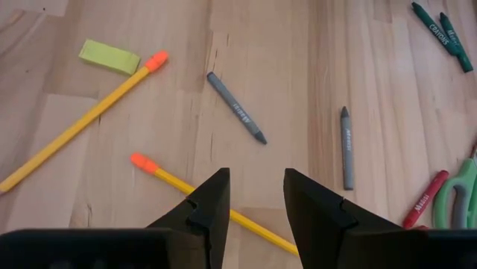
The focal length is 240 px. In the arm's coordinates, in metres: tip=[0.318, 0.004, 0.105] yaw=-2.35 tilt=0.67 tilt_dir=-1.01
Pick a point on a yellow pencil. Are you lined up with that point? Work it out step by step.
Yellow pencil: at (243, 220)
Where the gripper would land if lowered straight down: (225, 193)
Gap right in the picture ≈ 0.015 m
Gap up in the picture ≈ -0.023 m
Picture right, in the arm's axes = (cos(yaw), sin(yaw)) = (cos(-2.35), sin(-2.35)) = (-0.703, -0.711)
Picture up, in the arm's axes = (-sin(yaw), cos(yaw)) = (0.711, -0.703)
Move = gap right × picture right + gap up × picture up = 0.015 × (-0.703, -0.711) + (-0.023) × (0.711, -0.703) = (-0.027, 0.006) m
Target = tip + move = (0.318, 0.004) + (-0.027, 0.006) = (0.291, 0.010) m
Distance to move = √((-0.027)² + 0.006²) = 0.028 m
Lined up (within 0.02 m)? 0.028 ≥ 0.02, so no
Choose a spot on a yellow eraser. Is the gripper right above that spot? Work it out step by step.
Yellow eraser: at (109, 57)
Where the gripper would land if lowered straight down: (225, 193)
Gap right in the picture ≈ -0.112 m
Gap up in the picture ≈ 0.119 m
Picture right, in the arm's axes = (cos(yaw), sin(yaw)) = (cos(-2.35), sin(-2.35)) = (-0.703, -0.711)
Picture up, in the arm's axes = (-sin(yaw), cos(yaw)) = (0.711, -0.703)
Move = gap right × picture right + gap up × picture up = -0.112 × (-0.703, -0.711) + 0.119 × (0.711, -0.703) = (0.163, -0.004) m
Target = tip + move = (0.318, 0.004) + (0.163, -0.004) = (0.481, 0.000) m
Distance to move = √(0.163² + (-0.004)²) = 0.163 m
Lined up (within 0.02 m)? 0.163 ≥ 0.02, so no
